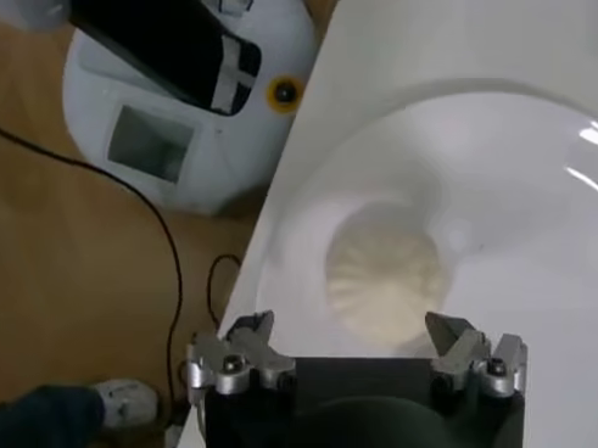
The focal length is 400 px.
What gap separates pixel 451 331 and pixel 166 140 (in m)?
0.822

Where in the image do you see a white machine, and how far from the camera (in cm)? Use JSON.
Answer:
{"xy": [208, 150], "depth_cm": 85.4}

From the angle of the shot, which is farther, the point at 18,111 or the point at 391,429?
the point at 18,111

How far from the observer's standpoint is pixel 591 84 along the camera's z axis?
28.8 cm

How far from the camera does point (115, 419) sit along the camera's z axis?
3.220ft

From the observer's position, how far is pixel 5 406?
0.903 metres

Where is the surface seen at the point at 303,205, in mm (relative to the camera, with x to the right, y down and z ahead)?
(4, -13, 278)

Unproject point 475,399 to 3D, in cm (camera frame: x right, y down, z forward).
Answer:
(6.5, 6.5, 14.2)

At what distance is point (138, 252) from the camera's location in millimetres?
1103

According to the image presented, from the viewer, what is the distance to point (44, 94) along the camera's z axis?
1.190 m

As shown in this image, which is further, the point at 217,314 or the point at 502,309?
the point at 217,314

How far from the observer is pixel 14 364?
3.633 feet

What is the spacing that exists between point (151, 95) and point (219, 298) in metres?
0.513

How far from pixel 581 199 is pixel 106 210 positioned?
44.26 inches

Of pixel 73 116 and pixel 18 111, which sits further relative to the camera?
pixel 18 111

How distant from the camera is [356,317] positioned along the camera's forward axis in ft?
0.799

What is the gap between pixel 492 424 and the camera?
130 millimetres

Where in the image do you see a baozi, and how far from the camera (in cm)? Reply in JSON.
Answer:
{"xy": [381, 270], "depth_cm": 23.8}
